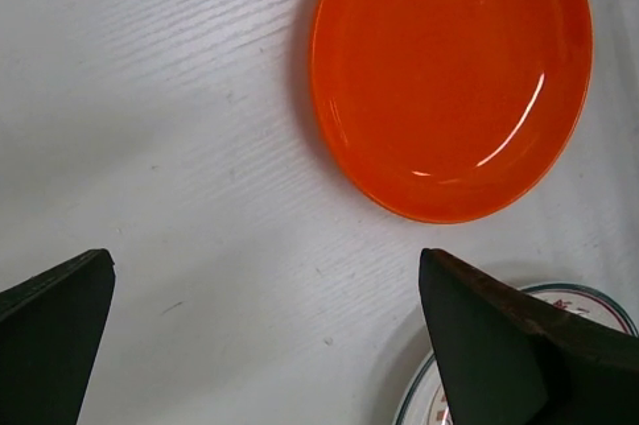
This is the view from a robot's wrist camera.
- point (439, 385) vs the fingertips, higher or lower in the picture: Lower.
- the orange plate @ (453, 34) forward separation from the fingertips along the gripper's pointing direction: 5.3 inches.
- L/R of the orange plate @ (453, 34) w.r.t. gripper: Right.
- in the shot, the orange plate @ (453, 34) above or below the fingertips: Above.
